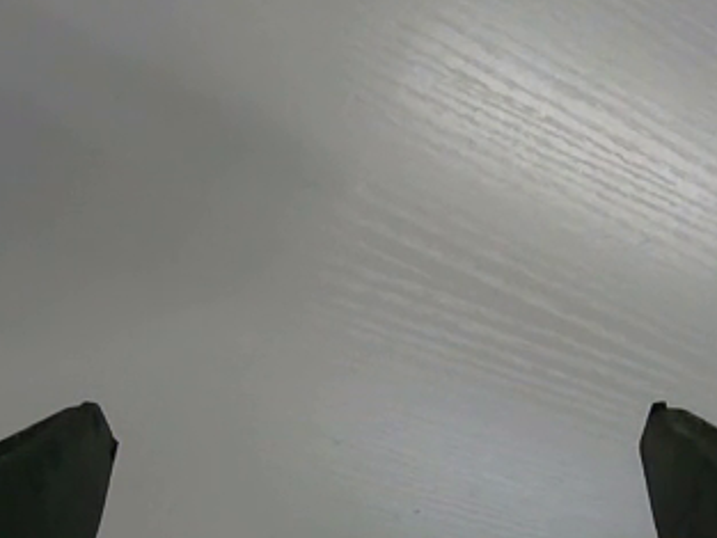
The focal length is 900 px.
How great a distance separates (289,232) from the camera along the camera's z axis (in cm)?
27.1

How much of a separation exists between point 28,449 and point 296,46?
0.161 m

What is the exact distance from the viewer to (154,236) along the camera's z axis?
265mm

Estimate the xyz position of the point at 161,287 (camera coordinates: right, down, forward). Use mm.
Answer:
(-58, 6, 270)

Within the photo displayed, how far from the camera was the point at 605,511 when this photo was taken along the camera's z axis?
32.1cm

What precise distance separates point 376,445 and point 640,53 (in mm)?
150

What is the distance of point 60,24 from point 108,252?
6.4 centimetres

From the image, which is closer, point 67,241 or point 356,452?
point 67,241

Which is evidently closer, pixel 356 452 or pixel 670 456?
pixel 670 456

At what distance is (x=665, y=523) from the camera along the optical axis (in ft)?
0.429

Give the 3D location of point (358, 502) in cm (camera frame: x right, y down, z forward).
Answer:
(0.0, 8.0, 30.4)

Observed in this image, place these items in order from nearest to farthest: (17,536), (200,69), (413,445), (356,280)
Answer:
(17,536) → (200,69) → (356,280) → (413,445)

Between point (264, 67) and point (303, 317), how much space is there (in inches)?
2.98

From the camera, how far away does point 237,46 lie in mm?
253

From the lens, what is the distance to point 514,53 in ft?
0.868

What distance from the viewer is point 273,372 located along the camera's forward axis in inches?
11.18

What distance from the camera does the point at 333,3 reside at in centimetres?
25.3

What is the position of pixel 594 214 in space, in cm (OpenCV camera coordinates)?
(7.6, -1.7, 28.4)

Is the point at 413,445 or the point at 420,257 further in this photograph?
the point at 413,445

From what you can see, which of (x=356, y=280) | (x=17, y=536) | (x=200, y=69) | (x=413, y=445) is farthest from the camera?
(x=413, y=445)

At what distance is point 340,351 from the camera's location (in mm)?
285

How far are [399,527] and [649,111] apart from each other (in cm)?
16.2

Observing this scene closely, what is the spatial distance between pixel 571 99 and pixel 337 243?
0.273 ft
